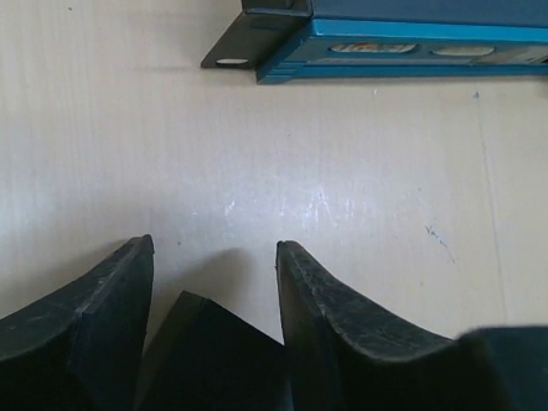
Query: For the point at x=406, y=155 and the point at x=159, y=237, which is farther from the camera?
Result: the point at x=406, y=155
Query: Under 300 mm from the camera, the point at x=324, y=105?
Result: yep
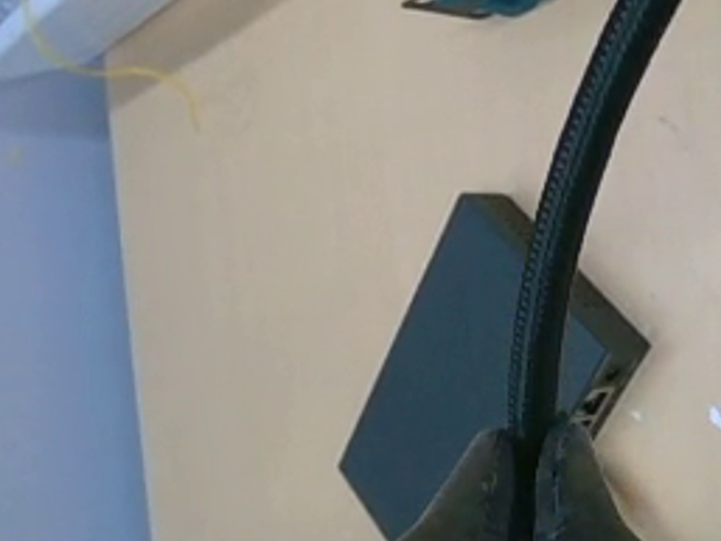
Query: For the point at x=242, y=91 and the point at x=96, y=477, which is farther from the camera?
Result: the point at x=96, y=477
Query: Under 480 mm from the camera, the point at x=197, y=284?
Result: nope
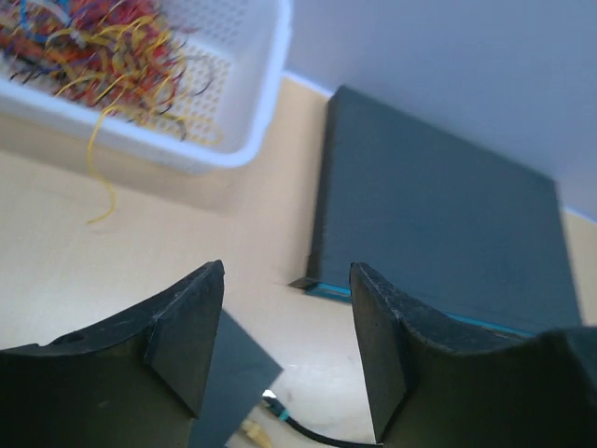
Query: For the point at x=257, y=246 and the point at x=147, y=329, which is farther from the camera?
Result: the point at x=257, y=246
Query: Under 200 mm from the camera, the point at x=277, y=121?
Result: nope
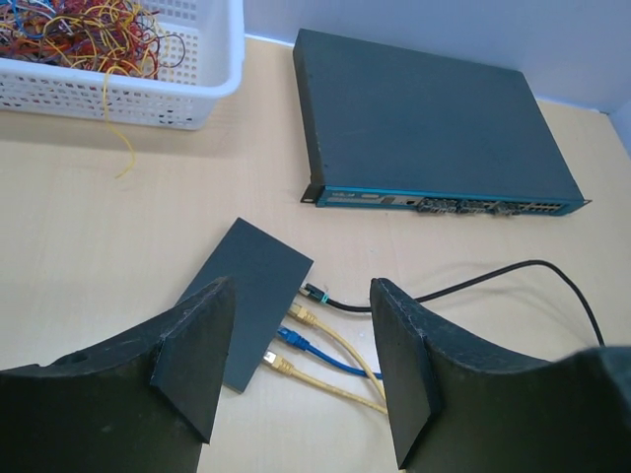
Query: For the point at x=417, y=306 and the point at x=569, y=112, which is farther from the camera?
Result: the point at x=569, y=112
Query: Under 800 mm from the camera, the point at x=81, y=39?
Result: yep
